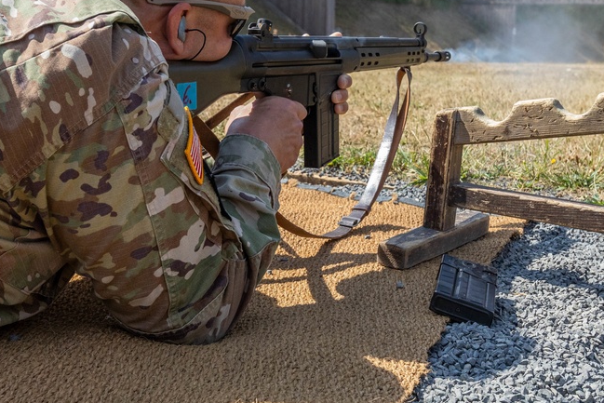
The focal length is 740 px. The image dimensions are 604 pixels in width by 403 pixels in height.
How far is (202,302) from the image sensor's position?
2096mm

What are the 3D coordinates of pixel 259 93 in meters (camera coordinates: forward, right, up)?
(2.87, -0.17, 0.43)

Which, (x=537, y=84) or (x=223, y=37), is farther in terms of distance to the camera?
(x=537, y=84)

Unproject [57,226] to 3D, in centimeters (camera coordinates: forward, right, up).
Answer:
(187, -62, -6)

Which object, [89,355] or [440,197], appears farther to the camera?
[440,197]

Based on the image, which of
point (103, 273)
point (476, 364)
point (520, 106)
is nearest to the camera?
point (103, 273)

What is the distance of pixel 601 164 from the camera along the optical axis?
495 cm

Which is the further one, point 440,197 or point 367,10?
point 367,10

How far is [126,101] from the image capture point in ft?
5.75

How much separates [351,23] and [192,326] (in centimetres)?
2282

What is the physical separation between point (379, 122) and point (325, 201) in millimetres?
2539

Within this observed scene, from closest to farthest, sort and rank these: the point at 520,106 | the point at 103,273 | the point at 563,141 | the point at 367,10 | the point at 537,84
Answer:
the point at 103,273 < the point at 520,106 < the point at 563,141 < the point at 537,84 < the point at 367,10

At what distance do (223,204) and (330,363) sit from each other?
552mm

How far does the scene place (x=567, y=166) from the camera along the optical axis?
16.2 feet

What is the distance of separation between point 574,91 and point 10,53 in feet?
33.4

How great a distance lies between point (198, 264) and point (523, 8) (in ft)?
89.6

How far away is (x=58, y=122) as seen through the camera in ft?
5.53

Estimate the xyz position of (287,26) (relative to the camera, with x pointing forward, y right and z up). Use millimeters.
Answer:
(18226, -374, 4386)

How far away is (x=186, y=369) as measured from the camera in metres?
2.00

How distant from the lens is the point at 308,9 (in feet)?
59.6

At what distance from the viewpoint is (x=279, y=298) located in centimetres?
278

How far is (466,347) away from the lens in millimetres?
2379

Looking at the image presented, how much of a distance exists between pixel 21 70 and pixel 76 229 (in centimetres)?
41
